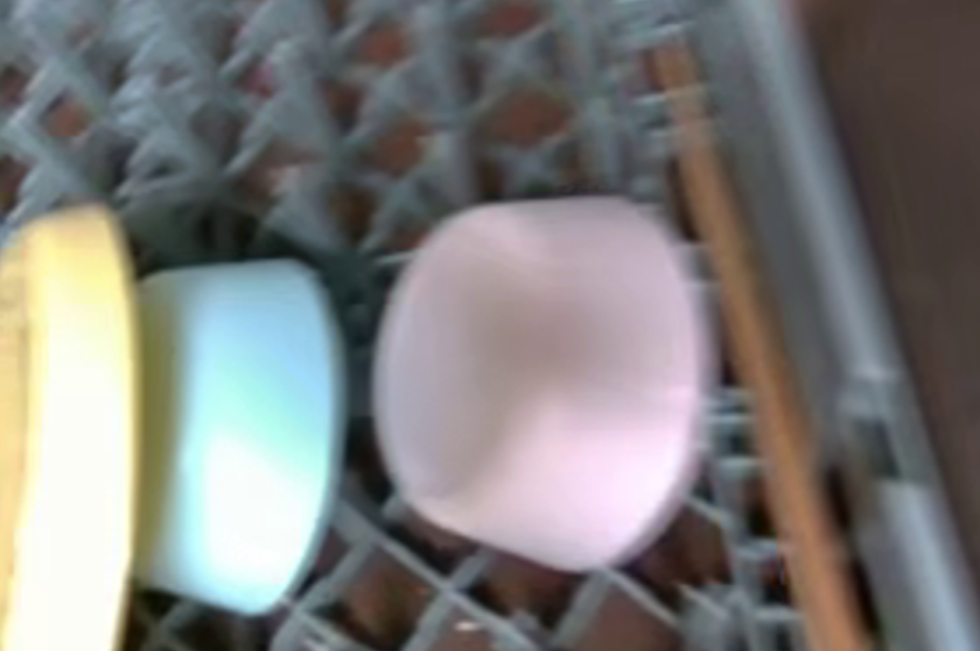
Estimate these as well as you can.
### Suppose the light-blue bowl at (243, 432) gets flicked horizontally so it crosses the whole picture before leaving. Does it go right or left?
right

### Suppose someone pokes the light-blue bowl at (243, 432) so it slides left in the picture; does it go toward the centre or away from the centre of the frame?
away from the centre

